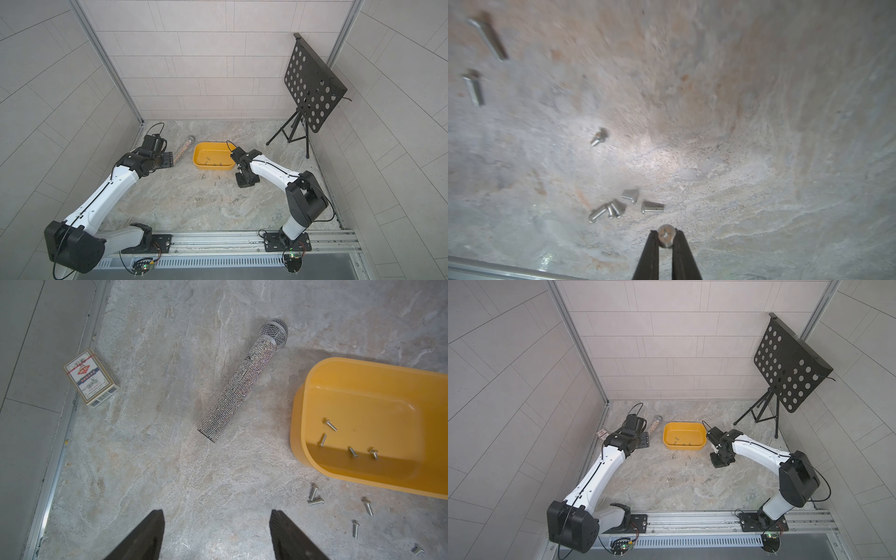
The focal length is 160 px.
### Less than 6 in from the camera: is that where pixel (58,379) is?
No

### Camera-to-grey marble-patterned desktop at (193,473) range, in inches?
10.6

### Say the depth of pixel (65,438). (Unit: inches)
11.3

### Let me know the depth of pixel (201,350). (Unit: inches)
12.0

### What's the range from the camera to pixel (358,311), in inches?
12.2

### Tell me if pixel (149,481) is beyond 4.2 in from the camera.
Yes

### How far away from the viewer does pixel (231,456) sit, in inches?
10.7

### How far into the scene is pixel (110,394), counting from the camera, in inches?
11.3

